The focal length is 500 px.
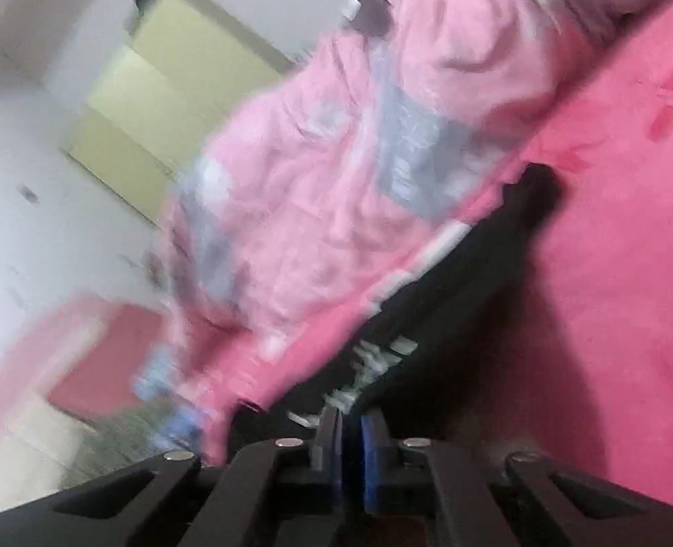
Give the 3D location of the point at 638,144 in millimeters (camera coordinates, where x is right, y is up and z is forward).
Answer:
(226, 100, 322)

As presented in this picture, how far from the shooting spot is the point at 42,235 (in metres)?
1.994

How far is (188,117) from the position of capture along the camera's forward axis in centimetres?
222.1

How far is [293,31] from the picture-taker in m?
2.364

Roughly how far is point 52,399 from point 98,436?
0.314 meters

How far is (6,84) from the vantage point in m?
2.450

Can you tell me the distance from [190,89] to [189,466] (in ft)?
7.757

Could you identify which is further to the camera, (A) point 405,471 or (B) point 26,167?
(B) point 26,167

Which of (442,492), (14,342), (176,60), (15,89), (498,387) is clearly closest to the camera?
(442,492)

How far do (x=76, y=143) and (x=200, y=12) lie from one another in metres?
0.923

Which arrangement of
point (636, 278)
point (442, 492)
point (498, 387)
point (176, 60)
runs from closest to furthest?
point (442, 492) < point (636, 278) < point (498, 387) < point (176, 60)

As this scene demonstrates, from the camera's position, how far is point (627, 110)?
0.363m

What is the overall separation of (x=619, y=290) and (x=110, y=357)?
167.8 centimetres

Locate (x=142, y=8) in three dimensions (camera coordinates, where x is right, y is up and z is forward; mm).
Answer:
(-909, 1252, 2008)

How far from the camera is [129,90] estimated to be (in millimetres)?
2162

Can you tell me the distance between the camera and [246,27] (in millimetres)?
2357

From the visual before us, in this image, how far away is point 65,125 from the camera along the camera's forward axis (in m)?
2.527

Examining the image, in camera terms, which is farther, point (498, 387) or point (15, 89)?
point (15, 89)

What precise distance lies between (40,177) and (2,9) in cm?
116.3

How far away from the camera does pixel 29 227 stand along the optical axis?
6.436ft

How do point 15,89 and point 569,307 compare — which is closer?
point 569,307

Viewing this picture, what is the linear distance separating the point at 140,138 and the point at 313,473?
8.062 ft

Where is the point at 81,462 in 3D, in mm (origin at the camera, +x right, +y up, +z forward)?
(-692, -500, 1164)
